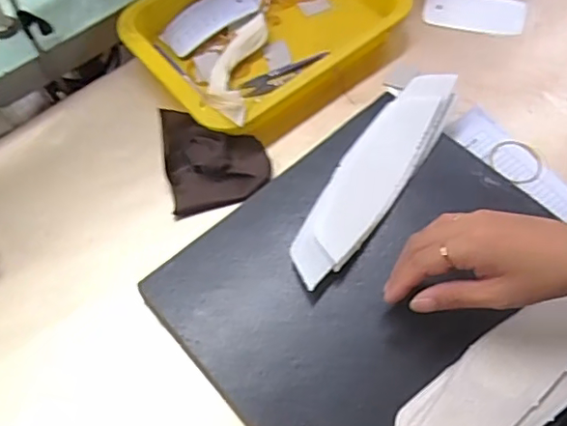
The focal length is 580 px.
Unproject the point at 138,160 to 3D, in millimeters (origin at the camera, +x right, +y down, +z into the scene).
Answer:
(-140, -48, 567)

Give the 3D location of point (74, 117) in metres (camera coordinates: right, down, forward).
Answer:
(-0.210, -0.094, 0.595)

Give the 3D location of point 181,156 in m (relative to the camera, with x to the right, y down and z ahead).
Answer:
(-0.097, -0.051, 0.557)

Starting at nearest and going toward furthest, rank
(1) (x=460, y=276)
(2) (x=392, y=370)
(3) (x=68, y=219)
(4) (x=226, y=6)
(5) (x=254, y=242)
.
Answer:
(1) (x=460, y=276) < (2) (x=392, y=370) < (5) (x=254, y=242) < (3) (x=68, y=219) < (4) (x=226, y=6)

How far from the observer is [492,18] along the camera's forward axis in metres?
0.628

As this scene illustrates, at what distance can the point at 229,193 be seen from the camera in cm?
53.7

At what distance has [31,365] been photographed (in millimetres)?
483

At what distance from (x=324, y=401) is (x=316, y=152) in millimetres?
226

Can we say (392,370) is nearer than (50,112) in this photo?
Yes

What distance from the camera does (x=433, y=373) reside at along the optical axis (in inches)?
16.92

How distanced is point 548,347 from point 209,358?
0.260 m

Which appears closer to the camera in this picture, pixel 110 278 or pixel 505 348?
pixel 505 348

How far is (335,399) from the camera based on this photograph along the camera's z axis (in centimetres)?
42.7

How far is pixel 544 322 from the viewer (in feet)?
1.417

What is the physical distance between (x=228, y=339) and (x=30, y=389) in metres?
0.176

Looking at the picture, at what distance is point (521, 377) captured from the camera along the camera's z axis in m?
0.410

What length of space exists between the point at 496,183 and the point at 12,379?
45.1cm

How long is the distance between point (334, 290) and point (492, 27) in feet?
1.131

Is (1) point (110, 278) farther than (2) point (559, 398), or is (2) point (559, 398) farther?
(1) point (110, 278)

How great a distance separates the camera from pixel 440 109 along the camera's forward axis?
530mm

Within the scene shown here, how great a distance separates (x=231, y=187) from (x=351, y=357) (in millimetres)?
195

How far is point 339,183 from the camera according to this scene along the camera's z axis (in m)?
0.503

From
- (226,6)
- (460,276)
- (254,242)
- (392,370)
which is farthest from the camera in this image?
(226,6)
